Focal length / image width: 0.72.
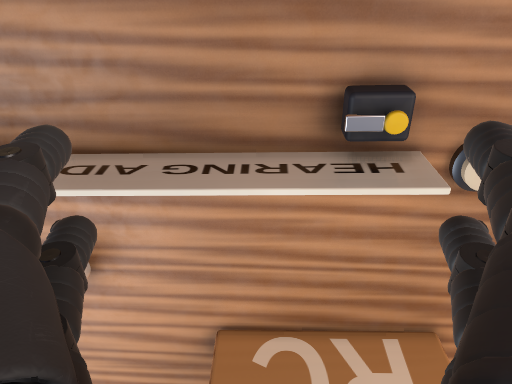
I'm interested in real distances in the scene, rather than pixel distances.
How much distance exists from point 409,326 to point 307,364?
263 mm

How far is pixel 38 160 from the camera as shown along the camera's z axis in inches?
4.12

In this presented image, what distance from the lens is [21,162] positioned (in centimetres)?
9.9

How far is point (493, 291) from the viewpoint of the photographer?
59 mm

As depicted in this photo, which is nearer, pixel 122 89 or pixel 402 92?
pixel 402 92

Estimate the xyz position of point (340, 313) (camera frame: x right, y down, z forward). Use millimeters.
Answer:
(194, 279, 862)

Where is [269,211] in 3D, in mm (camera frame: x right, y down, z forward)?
(26, 38, 726)

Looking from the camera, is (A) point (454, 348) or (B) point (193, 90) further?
(A) point (454, 348)

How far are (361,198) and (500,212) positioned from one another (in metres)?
0.637

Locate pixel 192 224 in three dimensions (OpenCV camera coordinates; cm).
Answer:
(-12.7, 6.5, 74.7)

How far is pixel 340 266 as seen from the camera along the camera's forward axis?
79.0 centimetres

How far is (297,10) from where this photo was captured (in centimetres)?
54.7

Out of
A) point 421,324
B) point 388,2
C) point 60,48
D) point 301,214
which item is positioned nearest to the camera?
point 388,2

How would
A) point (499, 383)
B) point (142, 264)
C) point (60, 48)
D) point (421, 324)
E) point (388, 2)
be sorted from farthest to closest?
point (421, 324), point (142, 264), point (60, 48), point (388, 2), point (499, 383)

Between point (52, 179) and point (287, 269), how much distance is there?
28.20 inches

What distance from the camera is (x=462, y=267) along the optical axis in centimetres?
11.8

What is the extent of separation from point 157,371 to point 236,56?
0.833 m

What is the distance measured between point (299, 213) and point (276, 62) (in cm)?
28.6

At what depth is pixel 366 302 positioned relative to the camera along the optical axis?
2.760 feet

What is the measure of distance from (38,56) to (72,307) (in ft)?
2.019

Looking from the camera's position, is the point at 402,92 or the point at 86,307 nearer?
the point at 402,92

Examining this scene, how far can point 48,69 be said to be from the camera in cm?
60.1

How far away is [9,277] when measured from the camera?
60 millimetres
